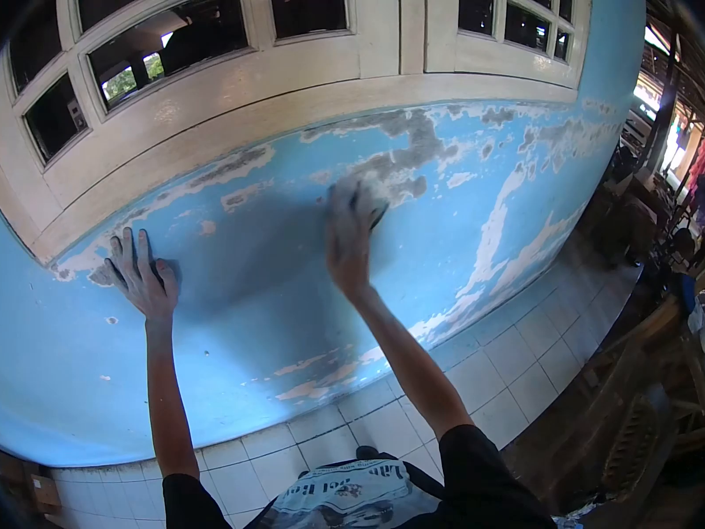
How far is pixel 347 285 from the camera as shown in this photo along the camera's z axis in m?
0.41

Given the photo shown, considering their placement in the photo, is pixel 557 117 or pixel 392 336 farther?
pixel 557 117

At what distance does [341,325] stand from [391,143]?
495mm

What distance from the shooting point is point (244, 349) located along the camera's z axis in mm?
591

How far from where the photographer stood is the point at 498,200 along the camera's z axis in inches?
24.33

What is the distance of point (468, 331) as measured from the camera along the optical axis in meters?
1.59

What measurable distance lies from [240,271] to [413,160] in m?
0.33

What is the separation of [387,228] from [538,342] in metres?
1.62

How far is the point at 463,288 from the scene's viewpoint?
3.111ft

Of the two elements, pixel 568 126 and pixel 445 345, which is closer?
pixel 568 126

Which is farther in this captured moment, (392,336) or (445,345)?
(445,345)

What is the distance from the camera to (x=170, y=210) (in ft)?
0.91

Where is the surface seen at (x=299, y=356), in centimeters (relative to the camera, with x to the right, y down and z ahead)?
(-15.7, 26.8, 75.0)

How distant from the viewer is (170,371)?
12.74 inches

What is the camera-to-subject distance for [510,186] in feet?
1.96

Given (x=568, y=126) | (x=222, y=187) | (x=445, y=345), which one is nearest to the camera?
(x=222, y=187)

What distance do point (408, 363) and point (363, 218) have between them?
8.79 inches

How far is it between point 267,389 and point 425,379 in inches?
26.66

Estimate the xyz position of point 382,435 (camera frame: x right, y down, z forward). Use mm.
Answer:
(156, 905, 1228)

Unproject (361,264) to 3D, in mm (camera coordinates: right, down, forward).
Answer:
(13, 0, 404)

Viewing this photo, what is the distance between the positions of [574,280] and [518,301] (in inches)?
33.37

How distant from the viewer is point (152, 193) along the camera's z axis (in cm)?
24.6

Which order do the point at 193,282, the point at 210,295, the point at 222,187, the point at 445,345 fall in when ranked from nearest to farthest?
the point at 222,187 < the point at 193,282 < the point at 210,295 < the point at 445,345
